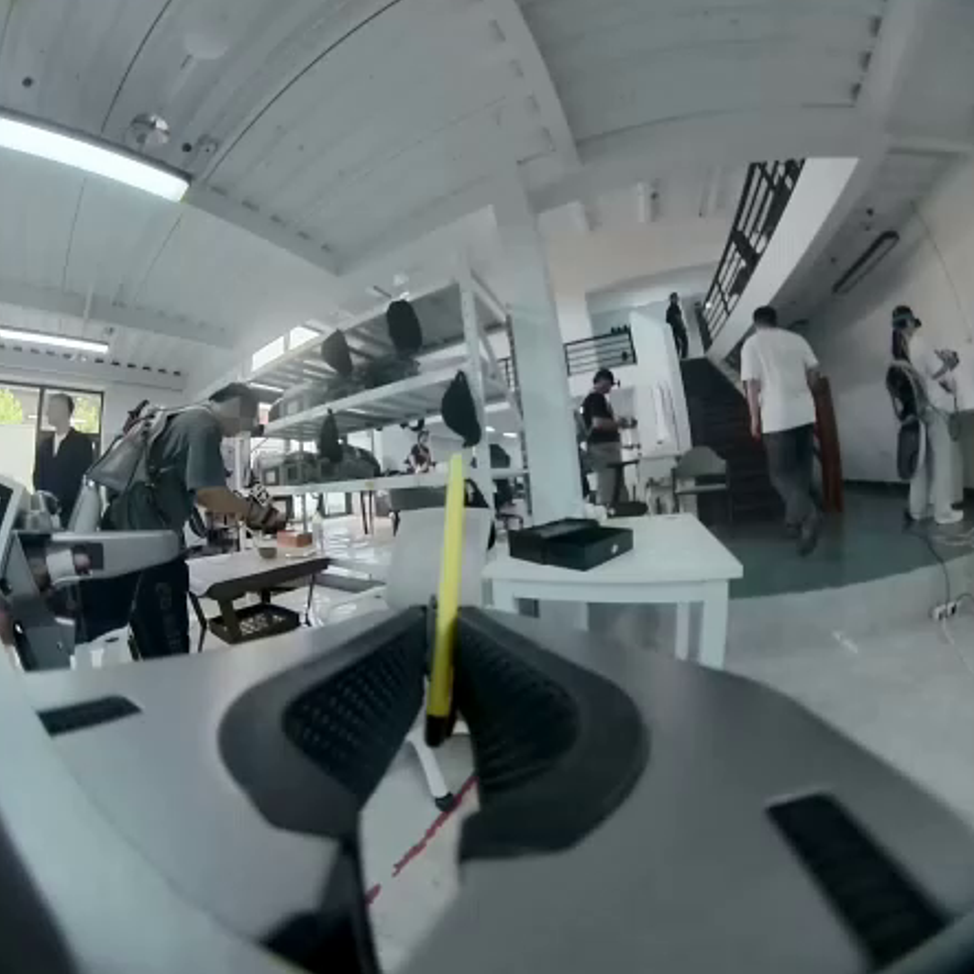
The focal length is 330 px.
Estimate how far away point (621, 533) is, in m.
0.79
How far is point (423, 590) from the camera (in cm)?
115.3
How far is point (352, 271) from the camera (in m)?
2.44
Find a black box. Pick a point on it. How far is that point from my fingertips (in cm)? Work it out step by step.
Where the fingertips would meet: at (429, 599), depth ≈ 10.7 cm
Black box: at (579, 552), depth ≈ 72.1 cm
Forward = object depth - fingertip depth = 72.1 - 10.7 = 61.4 cm
Right of the fingertips ≈ 30.9 cm
Down from the fingertips ≈ 20.0 cm
Straight-line distance = √(forward² + right² + down²) = √(61.4² + 30.9² + 20.0²) = 71.6 cm
